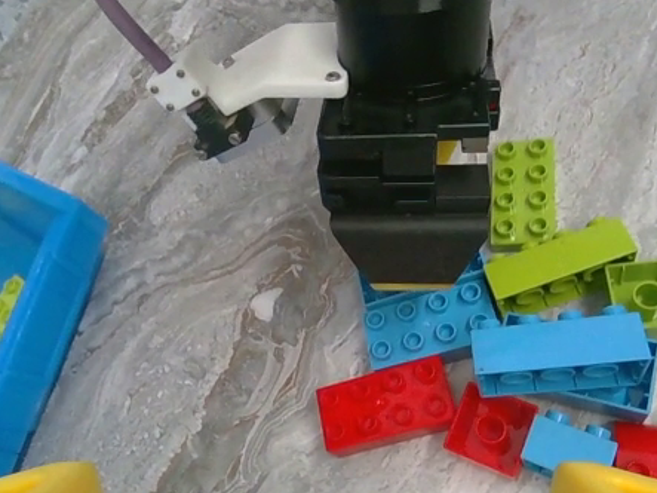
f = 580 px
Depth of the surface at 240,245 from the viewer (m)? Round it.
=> Approx. 0.37 meters
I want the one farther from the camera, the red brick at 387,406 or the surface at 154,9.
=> The surface at 154,9
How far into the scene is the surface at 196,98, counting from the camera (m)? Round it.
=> Approx. 0.22 meters
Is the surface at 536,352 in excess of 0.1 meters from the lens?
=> Yes
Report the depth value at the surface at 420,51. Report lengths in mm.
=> Approx. 200 millimeters
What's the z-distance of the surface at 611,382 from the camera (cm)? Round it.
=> Approx. 24 centimeters
